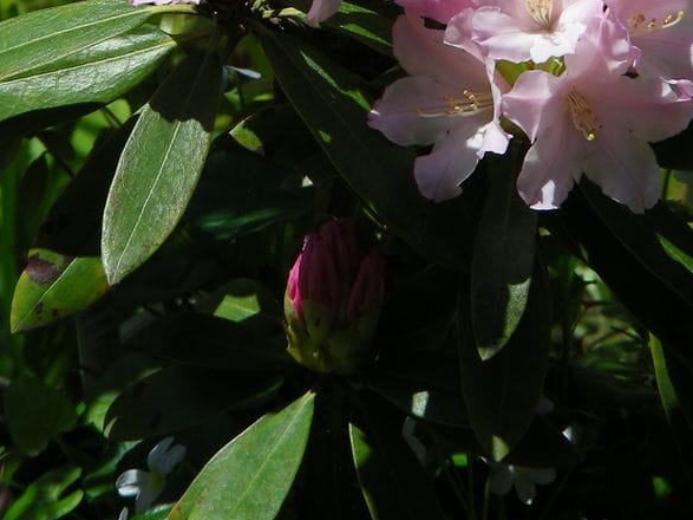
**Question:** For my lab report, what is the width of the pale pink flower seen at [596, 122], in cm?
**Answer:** Looks like 4.7 centimeters.

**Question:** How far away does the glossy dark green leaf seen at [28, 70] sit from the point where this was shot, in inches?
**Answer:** Somewhere near 25.7 inches.

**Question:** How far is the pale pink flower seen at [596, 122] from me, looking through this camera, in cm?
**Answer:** 60.4 centimeters, roughly.

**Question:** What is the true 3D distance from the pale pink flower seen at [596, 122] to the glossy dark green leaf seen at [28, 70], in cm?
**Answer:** Roughly 16.6 centimeters.

